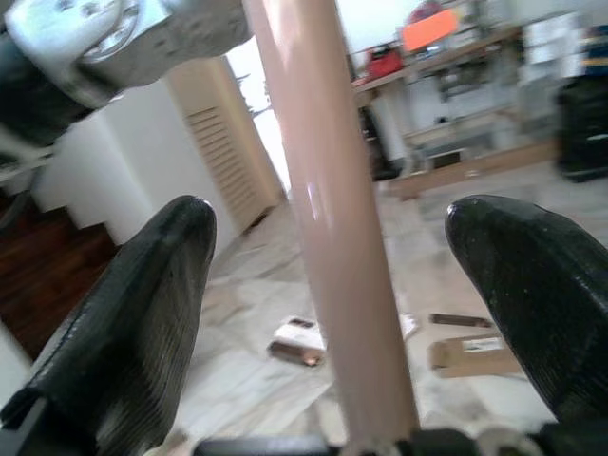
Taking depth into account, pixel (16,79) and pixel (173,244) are 19.5 centimetres apart.
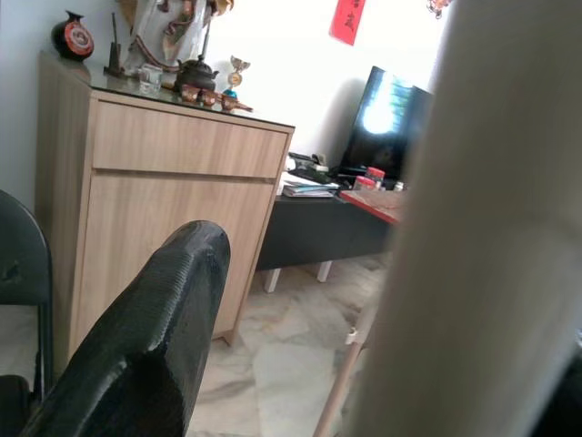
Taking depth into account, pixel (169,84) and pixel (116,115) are 32.6 centimetres apart.
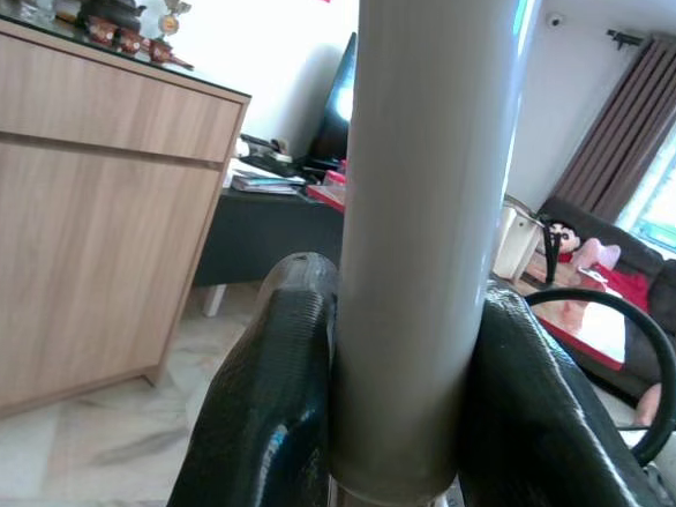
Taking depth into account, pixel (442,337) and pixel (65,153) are 96.9 centimetres apart.
